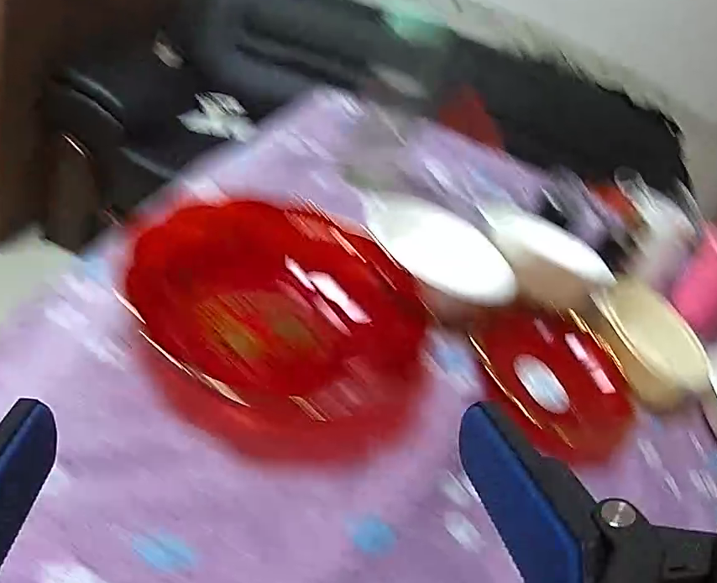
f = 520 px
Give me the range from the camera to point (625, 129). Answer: about 154.8 cm
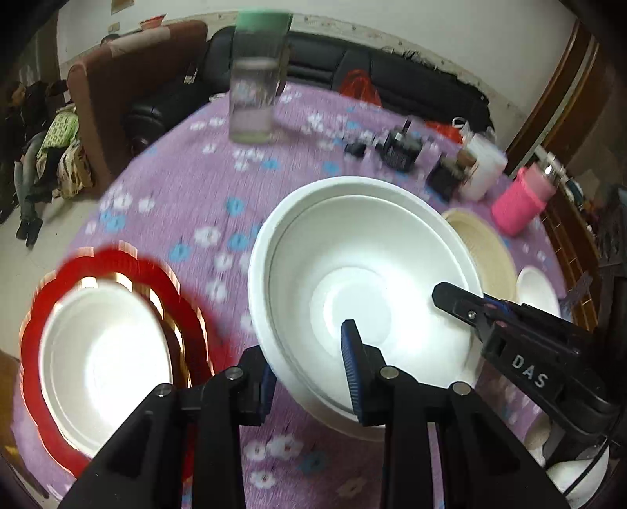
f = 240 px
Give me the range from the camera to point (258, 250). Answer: about 11.0 cm
